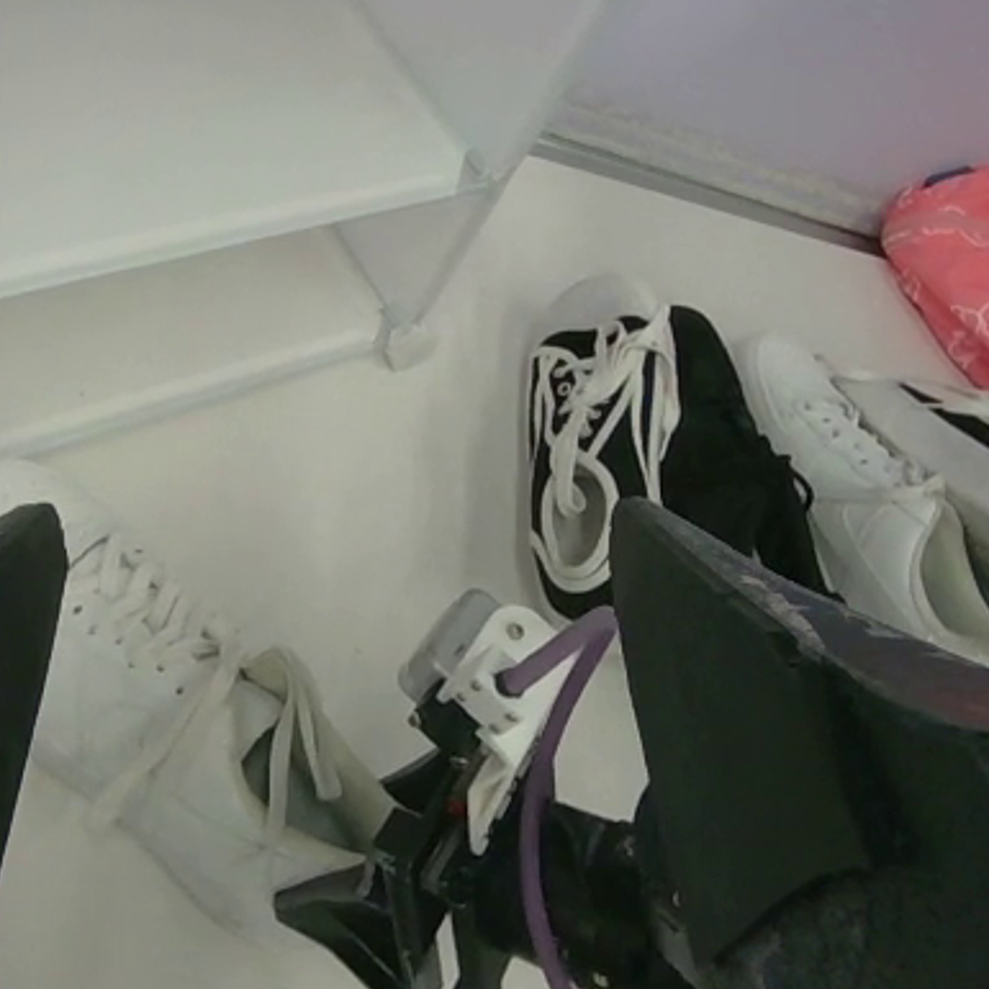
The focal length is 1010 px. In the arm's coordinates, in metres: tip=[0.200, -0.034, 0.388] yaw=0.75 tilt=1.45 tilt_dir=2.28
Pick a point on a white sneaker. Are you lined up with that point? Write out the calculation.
White sneaker: at (204, 743)
Spot straight below the gripper: (70, 861)
Error right in the picture ≈ 0.043 m
Error up in the picture ≈ 0.038 m
Picture right, in the arm's axes = (cos(yaw), sin(yaw)) = (cos(0.75), sin(0.75)) = (0.732, 0.682)
Picture up, in the arm's axes = (-sin(yaw), cos(yaw)) = (-0.682, 0.732)
Move = error right × picture right + error up × picture up = 0.043 × (0.732, 0.682) + 0.038 × (-0.682, 0.732) = (0.006, 0.057) m
Goal = tip + move = (0.200, -0.034) + (0.006, 0.057) = (0.206, 0.023) m
Length of the move = √(0.006² + 0.057²) = 0.057 m
Lined up (within 0.02 m)? 0.057 ≥ 0.02, so no
